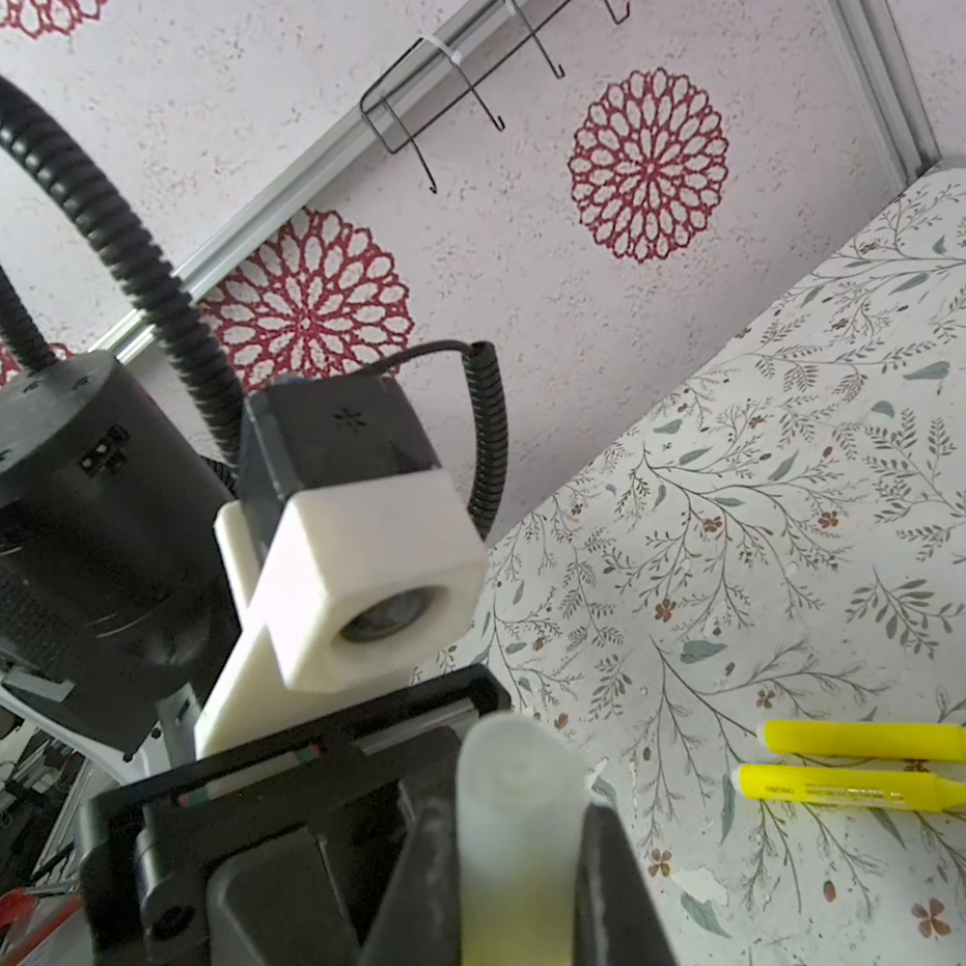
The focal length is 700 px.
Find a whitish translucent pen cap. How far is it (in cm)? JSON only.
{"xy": [522, 780], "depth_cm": 8.1}
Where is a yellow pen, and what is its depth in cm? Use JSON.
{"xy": [895, 741], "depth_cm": 33.8}
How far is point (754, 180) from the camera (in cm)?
73.9
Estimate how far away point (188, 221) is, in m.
0.639
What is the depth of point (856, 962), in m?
0.295
